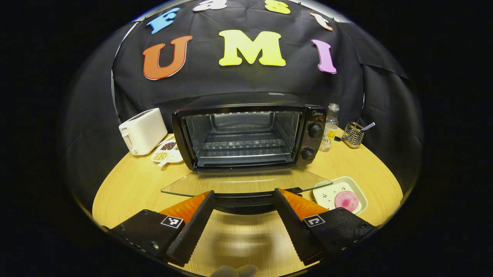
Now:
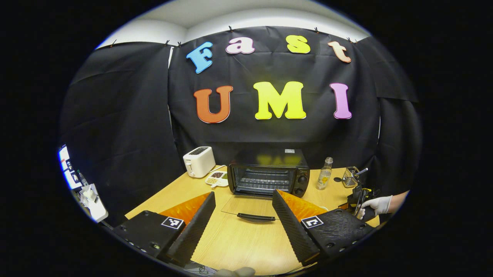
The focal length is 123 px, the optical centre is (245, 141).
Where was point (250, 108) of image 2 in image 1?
[212, 54]
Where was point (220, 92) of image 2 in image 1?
[174, 44]
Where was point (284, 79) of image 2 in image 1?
[259, 28]
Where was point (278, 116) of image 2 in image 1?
[250, 61]
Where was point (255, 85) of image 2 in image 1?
[221, 33]
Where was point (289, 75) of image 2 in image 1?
[264, 26]
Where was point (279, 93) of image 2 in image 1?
[252, 39]
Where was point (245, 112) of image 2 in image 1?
[206, 60]
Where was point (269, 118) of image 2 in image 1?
[238, 64]
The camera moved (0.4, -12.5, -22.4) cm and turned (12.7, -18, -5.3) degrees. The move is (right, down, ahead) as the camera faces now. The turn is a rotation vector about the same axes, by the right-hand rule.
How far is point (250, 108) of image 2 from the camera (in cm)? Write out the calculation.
Match in image 1: (212, 54)
Lens distortion: too large to triangulate
Estimated depth ≈ 77.3 cm
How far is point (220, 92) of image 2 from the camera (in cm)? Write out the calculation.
Match in image 1: (174, 44)
Lens distortion: too large to triangulate
Estimated depth ≈ 77.5 cm
